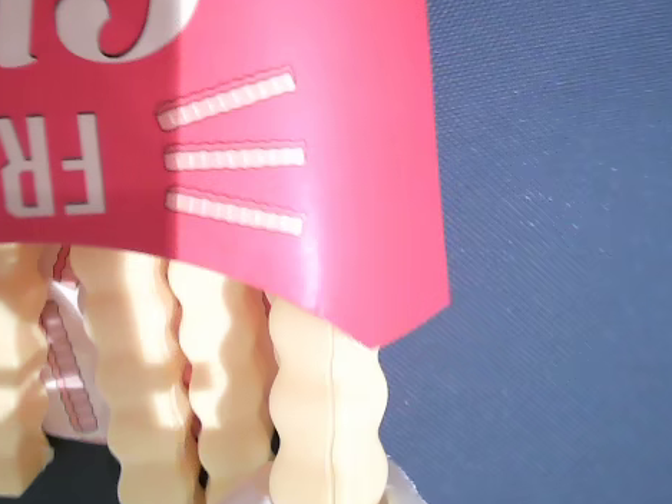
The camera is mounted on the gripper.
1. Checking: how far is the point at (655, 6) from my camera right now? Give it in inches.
Roughly 5.4 inches
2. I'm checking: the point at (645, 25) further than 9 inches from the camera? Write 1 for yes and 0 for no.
0
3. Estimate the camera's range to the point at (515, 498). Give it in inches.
Roughly 5.9 inches
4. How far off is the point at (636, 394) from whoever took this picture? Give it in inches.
Roughly 5.8 inches
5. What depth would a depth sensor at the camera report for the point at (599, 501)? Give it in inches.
Roughly 5.9 inches
